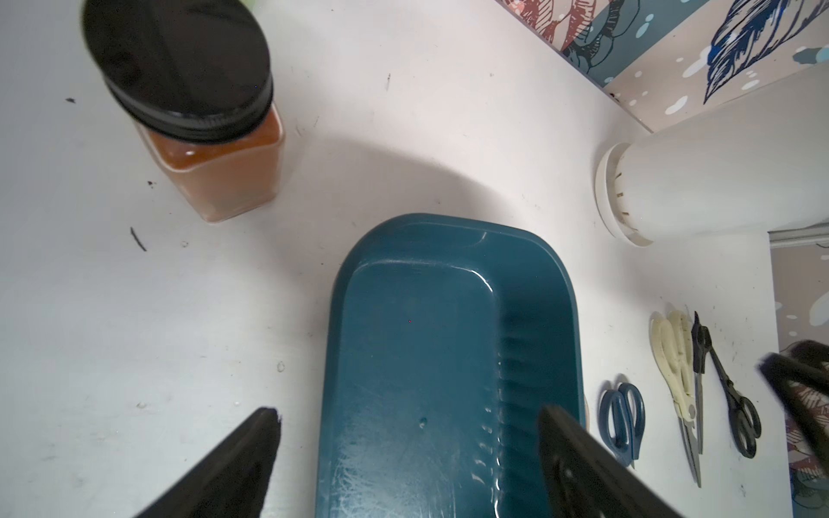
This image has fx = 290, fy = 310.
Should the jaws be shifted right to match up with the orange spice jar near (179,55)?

nope

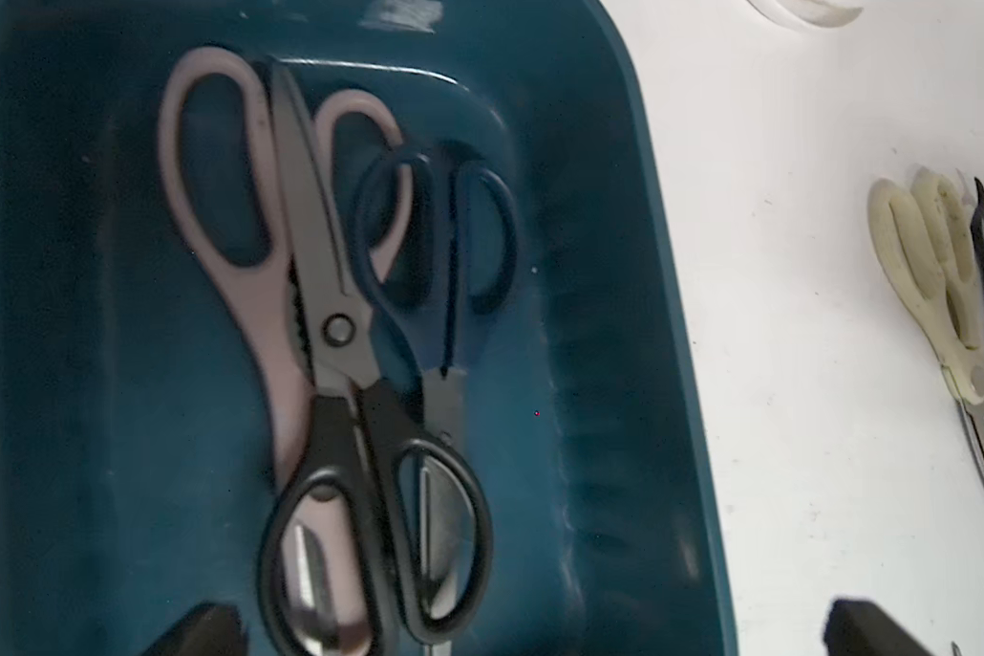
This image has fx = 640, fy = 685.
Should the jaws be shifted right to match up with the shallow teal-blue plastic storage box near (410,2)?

nope

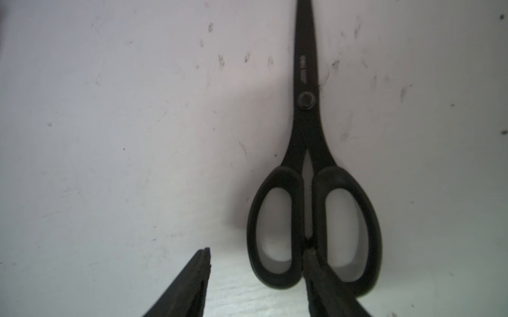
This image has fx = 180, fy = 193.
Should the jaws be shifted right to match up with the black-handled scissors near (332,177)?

yep

